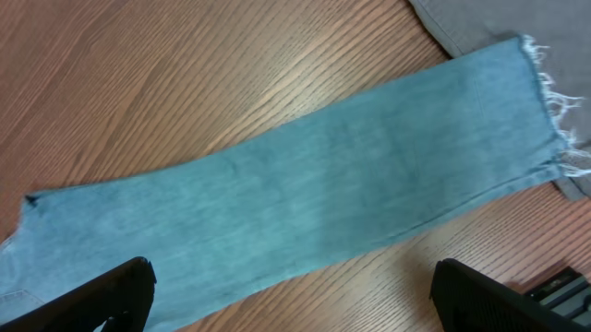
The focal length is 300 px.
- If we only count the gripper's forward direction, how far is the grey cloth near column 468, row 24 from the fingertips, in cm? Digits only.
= 25.2
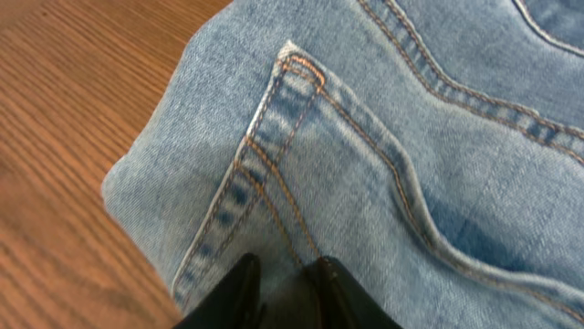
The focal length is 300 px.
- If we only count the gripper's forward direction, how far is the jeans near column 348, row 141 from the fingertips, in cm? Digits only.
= 5.2
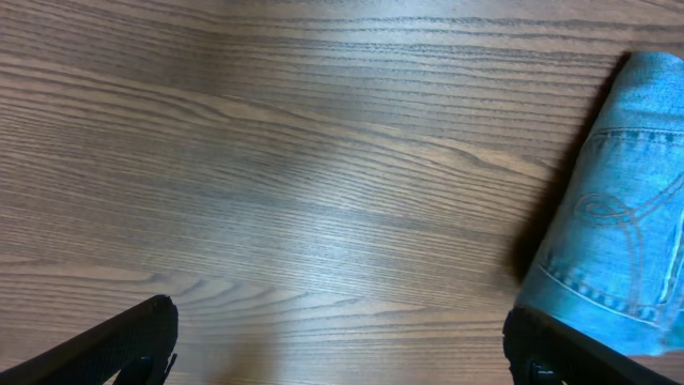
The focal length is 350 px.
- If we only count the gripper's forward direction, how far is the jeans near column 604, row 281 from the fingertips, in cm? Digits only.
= 13.5
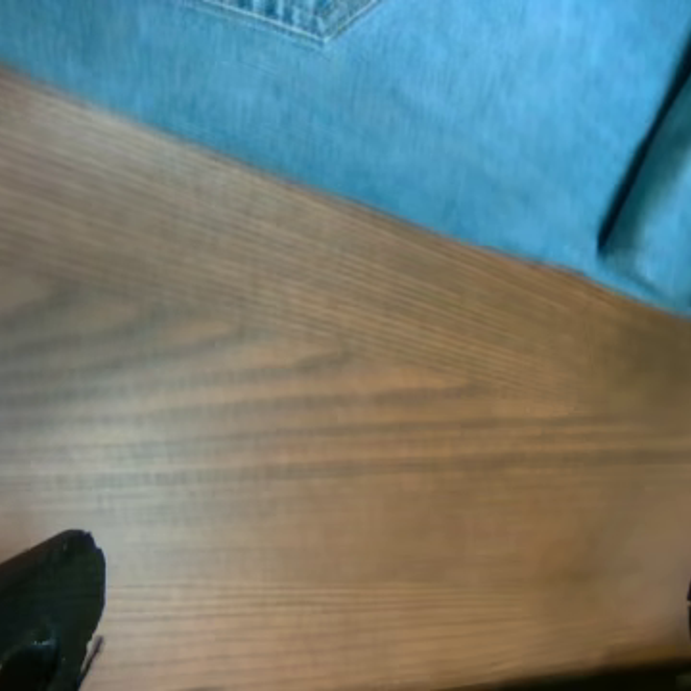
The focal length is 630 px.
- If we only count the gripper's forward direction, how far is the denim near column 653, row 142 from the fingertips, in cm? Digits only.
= 23.4
